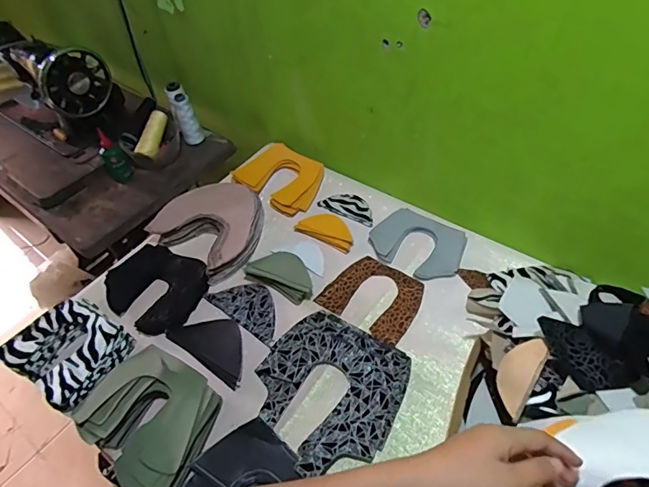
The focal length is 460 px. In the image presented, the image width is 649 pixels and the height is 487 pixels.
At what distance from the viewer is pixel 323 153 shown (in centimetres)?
94.4

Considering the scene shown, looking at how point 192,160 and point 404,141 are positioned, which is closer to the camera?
point 404,141

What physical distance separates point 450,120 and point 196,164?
0.56 metres

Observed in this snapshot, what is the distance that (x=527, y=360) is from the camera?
52.9cm

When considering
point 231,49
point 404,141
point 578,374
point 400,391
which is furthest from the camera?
point 231,49

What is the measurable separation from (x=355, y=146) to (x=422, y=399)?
0.46m

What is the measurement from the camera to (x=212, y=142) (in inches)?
41.93

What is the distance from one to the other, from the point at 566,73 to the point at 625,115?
0.08m

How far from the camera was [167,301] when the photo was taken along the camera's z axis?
745 millimetres

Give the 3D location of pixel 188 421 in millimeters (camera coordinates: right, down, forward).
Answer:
(-173, 226, 595)

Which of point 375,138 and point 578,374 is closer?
point 578,374

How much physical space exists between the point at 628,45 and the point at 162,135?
33.50 inches

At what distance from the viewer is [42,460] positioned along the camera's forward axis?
1.34 metres

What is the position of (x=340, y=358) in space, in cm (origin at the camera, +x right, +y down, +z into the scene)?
(2.3, 16.0, 65.3)

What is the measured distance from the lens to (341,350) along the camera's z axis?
660 mm

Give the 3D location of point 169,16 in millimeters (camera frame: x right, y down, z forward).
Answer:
(-315, -463, 943)

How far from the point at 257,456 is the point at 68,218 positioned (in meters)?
0.67

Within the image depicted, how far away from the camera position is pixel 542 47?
523 millimetres

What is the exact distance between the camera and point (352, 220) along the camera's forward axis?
2.727 ft

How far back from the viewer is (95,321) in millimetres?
709

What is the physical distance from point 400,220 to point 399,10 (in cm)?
33.7

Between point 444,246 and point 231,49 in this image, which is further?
point 231,49

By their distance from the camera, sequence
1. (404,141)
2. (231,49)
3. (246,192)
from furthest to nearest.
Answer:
(231,49) → (246,192) → (404,141)
